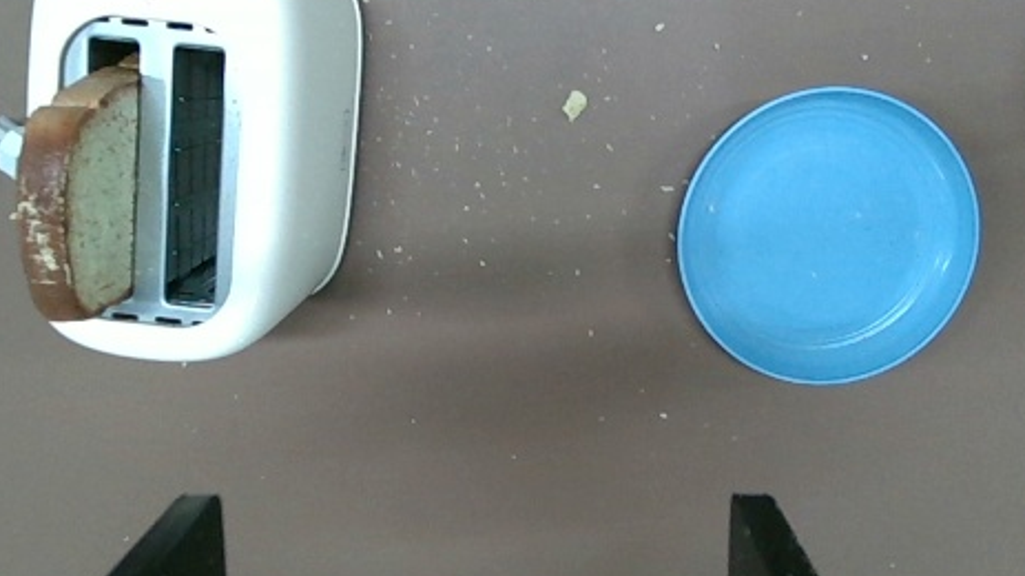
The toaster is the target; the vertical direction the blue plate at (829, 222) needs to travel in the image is up.
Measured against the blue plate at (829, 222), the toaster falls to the left in the image.
